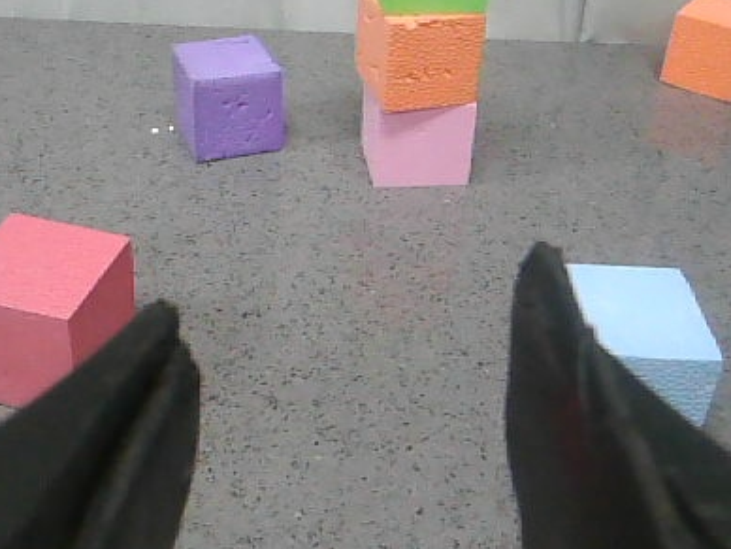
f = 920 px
range to the surface at <127, 270>: 44 cm.
farther target (the surface at <637, 316>, the surface at <428, 325>): The surface at <428, 325>.
range to the surface at <80, 532>: 8 cm.
depth at the surface at <93, 387>: 9 cm.
the surface at <426, 314> z distance from camera: 49 cm.
the surface at <426, 314> ↔ the surface at <637, 316> distance: 12 cm.
the surface at <536, 348> camera distance: 11 cm.
